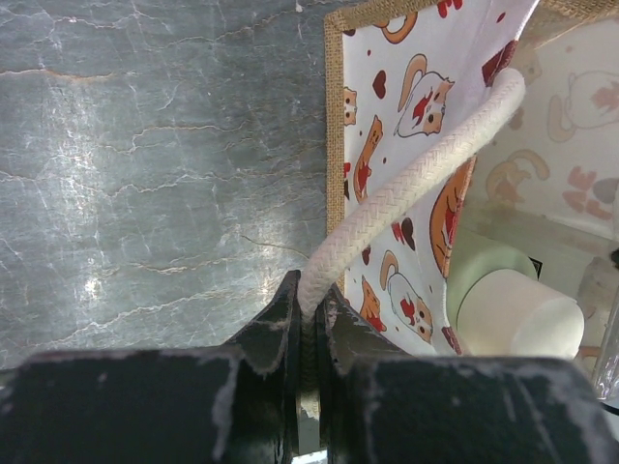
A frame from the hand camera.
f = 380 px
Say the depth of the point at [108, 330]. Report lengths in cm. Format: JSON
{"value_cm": 25.1}
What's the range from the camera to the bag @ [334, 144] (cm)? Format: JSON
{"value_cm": 26.7}
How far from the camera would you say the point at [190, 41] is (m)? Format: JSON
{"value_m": 0.219}
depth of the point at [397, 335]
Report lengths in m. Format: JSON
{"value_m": 0.201}
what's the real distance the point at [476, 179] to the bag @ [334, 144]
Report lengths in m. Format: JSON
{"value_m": 0.123}
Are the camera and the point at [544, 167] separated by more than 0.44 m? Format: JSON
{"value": false}
